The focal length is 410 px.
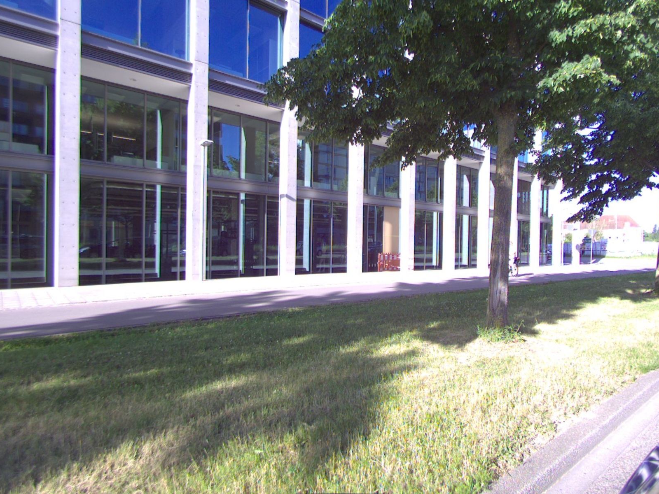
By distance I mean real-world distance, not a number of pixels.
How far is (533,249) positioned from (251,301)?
27.2 metres

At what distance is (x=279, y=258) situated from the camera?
16606mm

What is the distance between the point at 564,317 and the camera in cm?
792

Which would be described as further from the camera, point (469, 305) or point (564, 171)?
point (564, 171)

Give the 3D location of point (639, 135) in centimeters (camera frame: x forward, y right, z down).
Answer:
(1227, 956, -331)

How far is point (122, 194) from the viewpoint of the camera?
75.7ft

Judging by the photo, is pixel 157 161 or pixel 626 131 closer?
pixel 626 131

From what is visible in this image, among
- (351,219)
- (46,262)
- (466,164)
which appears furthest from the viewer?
(466,164)

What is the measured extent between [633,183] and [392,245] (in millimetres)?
12028

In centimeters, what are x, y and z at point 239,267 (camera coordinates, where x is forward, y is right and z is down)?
(1956, -426, 95)

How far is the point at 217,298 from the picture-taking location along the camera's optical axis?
10.3m

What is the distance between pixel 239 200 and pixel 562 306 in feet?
47.2

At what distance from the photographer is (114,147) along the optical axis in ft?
81.5

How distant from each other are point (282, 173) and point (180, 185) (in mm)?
3924

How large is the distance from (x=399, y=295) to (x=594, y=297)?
554cm

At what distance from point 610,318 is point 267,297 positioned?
7.62 metres

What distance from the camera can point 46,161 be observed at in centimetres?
1298

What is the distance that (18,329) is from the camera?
6.83 meters

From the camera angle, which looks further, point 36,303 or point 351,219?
point 351,219

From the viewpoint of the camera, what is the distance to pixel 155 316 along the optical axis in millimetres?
7991

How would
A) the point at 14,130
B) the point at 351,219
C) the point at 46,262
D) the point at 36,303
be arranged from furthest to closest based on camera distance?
the point at 351,219 → the point at 46,262 → the point at 14,130 → the point at 36,303

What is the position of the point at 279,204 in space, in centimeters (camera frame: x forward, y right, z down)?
(1659, -200, -165)

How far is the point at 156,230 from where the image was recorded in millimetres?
15207
